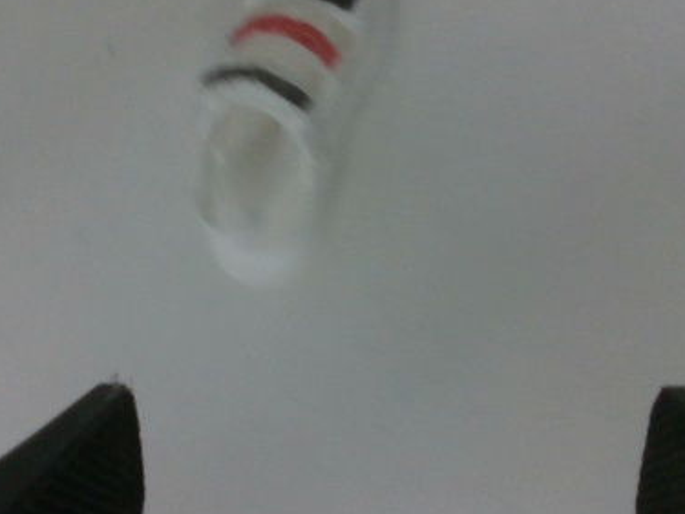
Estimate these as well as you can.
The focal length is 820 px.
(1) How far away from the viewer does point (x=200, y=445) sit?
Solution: 12.2 inches.
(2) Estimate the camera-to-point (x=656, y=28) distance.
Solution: 11.4 inches.
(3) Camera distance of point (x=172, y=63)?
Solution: 13.0 inches.
